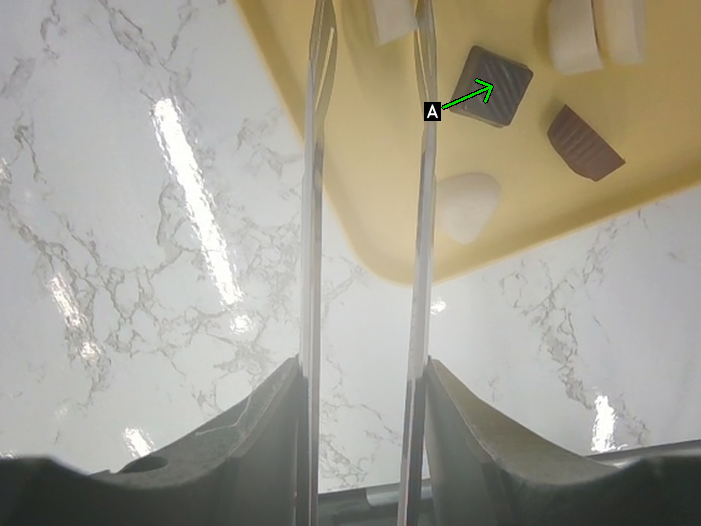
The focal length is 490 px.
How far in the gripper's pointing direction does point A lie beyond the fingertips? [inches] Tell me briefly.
Around 4.4 inches to go.

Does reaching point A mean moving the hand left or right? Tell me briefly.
Confirmed: right.

